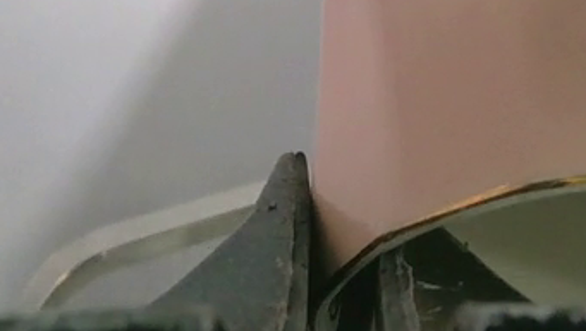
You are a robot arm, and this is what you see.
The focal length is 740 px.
I need to know: is the point at 476,180 nearer the camera than the point at 250,122 is?
1. Yes
2. No
1
Can you tell how much farther the camera is from the point at 66,206 than from the point at 346,168?
1. 33 inches
2. 19 inches
2
Depth comparison between the point at 117,74 and the point at 490,14: which is farther?
1. the point at 117,74
2. the point at 490,14
1
is the point at 172,117 closer than 49 inches to the camera
1. No
2. Yes
2
